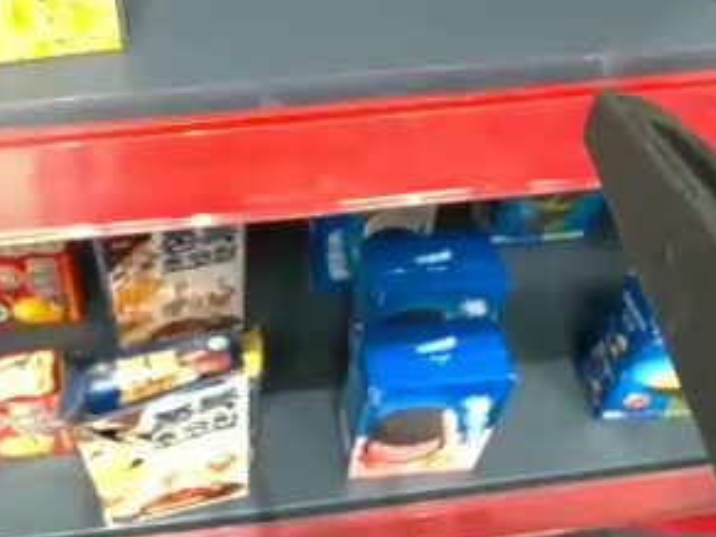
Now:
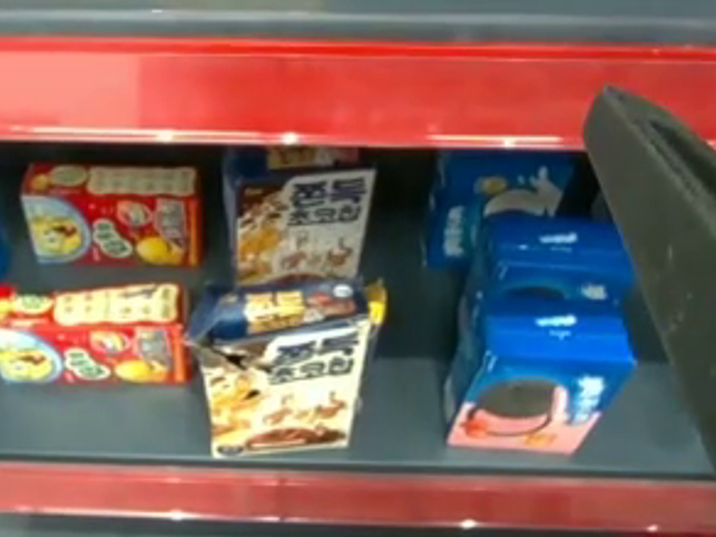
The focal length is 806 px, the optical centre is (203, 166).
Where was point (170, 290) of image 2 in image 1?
[44, 358]
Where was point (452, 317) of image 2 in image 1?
[343, 343]
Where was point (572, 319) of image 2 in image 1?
[452, 342]
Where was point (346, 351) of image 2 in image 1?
[228, 406]
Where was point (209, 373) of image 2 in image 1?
[86, 449]
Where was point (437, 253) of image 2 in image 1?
[324, 279]
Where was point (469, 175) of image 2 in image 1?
hidden
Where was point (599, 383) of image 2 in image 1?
[486, 401]
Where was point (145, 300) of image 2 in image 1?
[19, 372]
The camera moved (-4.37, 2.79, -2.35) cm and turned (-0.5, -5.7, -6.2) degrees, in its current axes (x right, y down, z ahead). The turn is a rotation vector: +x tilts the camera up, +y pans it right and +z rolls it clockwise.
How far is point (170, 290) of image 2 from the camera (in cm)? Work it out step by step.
Match in image 1: (44, 358)
Lens distortion: small
With the camera's turn undone = (44, 358) rotated by (0.5, 5.7, 6.2) degrees = (107, 334)
Parallax in x = 107 - 170 = -63 px
Pixels from centre = 107 - 203 = -96 px
Depth = (focal length · move right - pixels from centre · move ahead) / parallax = (806 · (-4.37) - (-96) · (-2.35)) / (-63) = (-3522.22 - 225.6) / (-63) = -3747.82 / (-63) = 59.5 cm
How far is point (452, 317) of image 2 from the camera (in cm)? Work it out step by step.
Match in image 1: (343, 343)
Lens distortion: small
With the camera's turn undone = (343, 343) rotated by (0.5, 5.7, 6.2) degrees = (407, 358)
Parallax in x = 407 - 452 = -45 px
Pixels from centre = 407 - 203 = 204 px
Depth = (focal length · move right - pixels from centre · move ahead) / parallax = (806 · (-4.37) - 204 · (-2.35)) / (-45) = (-3522.22 - (-479.4)) / (-45) = -3042.82 / (-45) = 67.6 cm
